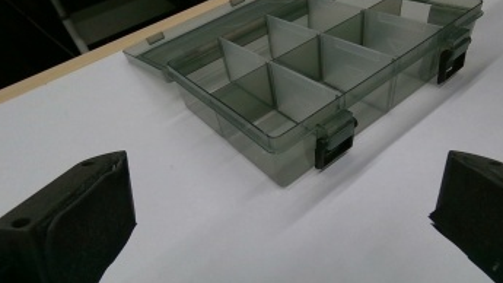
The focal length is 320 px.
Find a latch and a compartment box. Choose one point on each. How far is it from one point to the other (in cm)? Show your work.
Latch: pixel (336, 130), depth: about 17.2 cm
Compartment box: pixel (299, 60), depth: about 22.8 cm
Gap across the image: about 5.8 cm
Depth gap = 22.8 - 17.2 = 5.6 cm
Distance = sqrt(gap across the image^2 + depth gap^2) = sqrt(5.8^2 + 5.6^2) = 8.1 cm
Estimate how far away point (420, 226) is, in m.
0.16
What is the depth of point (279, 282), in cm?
15.0
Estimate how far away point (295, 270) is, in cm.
15.3
